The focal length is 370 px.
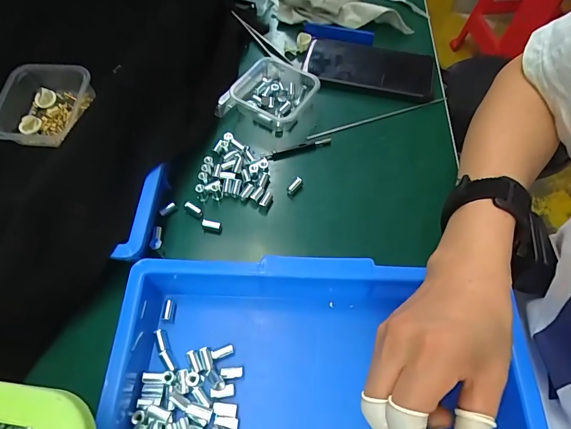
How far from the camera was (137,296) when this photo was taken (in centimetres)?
28.6

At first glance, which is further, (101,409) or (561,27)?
(561,27)

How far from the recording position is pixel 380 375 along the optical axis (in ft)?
0.675

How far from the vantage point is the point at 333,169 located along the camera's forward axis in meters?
0.390

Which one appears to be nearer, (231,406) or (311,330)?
(231,406)

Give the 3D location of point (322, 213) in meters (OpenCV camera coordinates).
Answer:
(0.038, -0.001, 0.384)

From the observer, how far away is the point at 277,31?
518mm

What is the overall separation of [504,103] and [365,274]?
198 millimetres

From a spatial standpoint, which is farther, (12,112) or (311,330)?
(12,112)

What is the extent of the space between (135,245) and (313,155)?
20.3 centimetres

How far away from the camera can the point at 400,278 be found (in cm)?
28.2

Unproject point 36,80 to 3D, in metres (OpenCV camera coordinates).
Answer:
(-0.245, -0.131, 0.362)

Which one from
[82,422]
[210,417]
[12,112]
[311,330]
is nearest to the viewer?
[82,422]

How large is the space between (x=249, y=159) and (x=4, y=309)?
25.1cm

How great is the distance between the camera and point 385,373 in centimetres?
20.4

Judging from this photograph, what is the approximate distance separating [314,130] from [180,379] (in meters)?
0.283

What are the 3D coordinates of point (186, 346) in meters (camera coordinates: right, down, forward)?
(-0.080, 0.106, 0.297)

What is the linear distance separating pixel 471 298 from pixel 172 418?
221 millimetres

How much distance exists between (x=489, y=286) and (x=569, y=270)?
0.042 m

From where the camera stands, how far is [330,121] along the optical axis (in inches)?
16.51

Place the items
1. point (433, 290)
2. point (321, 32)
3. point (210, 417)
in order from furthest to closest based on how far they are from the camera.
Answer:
1. point (321, 32)
2. point (210, 417)
3. point (433, 290)

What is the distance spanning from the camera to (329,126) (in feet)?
1.363

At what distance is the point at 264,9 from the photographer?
1.758 ft
